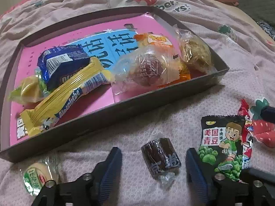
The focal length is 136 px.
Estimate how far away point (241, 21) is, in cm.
33.5
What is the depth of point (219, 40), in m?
0.256
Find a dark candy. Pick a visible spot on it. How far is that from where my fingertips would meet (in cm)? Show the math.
Where the fingertips would meet: at (154, 150), depth: about 13.1 cm
Dark candy: at (161, 159), depth: about 10.6 cm
Forward = object depth - fingertip depth = 10.6 - 13.1 = -2.5 cm
Right of the fingertips: about 0.5 cm
Down from the fingertips: about 0.1 cm
Total distance = sqrt(forward^2 + right^2 + down^2) = sqrt((-2.5)^2 + 0.5^2 + 0.1^2) = 2.6 cm
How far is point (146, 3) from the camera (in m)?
0.269
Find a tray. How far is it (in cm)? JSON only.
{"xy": [114, 116], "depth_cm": 11.6}
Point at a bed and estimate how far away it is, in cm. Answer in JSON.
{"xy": [234, 53], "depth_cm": 23.4}
